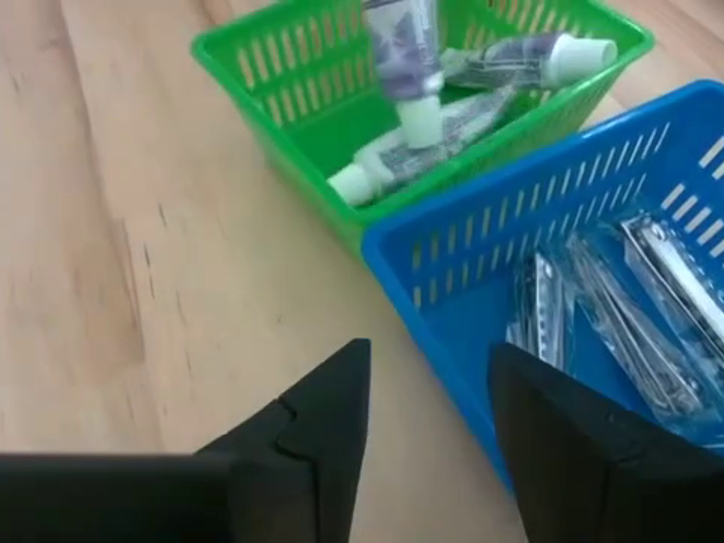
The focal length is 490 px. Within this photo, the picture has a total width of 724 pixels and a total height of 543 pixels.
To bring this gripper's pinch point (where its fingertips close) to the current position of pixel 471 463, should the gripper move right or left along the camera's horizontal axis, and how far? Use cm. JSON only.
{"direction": "right", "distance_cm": 2.0}

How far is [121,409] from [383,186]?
129 mm

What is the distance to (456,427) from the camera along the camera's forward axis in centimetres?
17.1

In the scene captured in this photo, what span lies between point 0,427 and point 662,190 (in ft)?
0.883

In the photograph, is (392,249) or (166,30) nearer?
(392,249)

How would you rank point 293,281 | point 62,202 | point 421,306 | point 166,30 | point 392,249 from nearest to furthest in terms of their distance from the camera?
point 392,249
point 421,306
point 293,281
point 62,202
point 166,30

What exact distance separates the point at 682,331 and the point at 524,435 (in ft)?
0.407

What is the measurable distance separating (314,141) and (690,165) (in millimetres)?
164

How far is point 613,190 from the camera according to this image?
0.189 meters

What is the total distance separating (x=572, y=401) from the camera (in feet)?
0.257

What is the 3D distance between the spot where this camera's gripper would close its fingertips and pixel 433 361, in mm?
17

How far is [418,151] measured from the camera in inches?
8.04

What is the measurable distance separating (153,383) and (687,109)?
222 millimetres

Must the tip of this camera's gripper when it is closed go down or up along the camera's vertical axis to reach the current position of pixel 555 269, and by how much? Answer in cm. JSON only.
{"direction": "up", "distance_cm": 2.0}

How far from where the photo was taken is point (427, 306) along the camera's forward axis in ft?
0.604

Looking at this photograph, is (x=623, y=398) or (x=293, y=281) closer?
(x=623, y=398)

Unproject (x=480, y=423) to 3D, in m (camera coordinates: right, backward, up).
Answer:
(0.029, -0.117, -0.037)

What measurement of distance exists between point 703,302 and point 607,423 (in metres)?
0.145

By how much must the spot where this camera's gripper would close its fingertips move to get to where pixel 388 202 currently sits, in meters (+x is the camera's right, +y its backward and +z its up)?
(-0.009, -0.046, 0.041)

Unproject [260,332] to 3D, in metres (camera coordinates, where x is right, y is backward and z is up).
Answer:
(-0.039, -0.192, -0.024)

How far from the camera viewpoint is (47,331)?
196 mm

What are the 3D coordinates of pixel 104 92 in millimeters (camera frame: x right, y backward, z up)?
(-135, -266, 94)

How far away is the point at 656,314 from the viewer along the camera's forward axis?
0.181 metres

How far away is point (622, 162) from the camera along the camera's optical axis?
7.03 inches

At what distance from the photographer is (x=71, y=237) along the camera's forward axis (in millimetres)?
219

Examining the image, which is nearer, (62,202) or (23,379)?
(23,379)

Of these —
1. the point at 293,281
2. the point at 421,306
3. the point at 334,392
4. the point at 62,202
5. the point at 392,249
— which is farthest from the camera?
the point at 62,202
